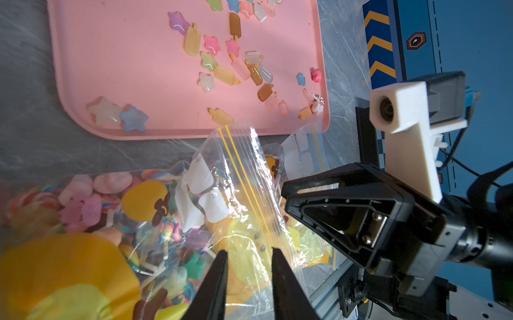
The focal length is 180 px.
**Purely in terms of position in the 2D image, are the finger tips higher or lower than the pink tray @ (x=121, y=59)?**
Lower

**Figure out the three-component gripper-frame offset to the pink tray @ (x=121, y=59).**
Left: 4.5in, up: 3.5in, forward: 4.6in

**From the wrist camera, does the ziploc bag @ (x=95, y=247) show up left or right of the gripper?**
Left

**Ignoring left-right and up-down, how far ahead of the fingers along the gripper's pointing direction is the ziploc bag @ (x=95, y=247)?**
~0.3in

